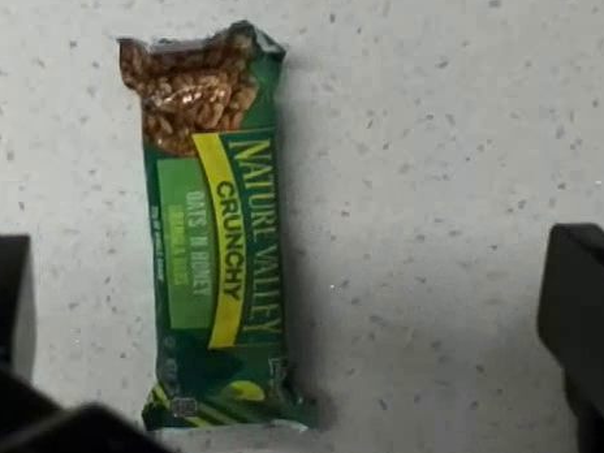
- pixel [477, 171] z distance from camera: 317 mm
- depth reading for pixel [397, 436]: 330 mm
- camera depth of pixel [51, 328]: 310 mm
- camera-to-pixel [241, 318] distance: 296 mm
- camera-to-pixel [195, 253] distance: 292 mm
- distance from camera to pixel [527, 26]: 311 mm
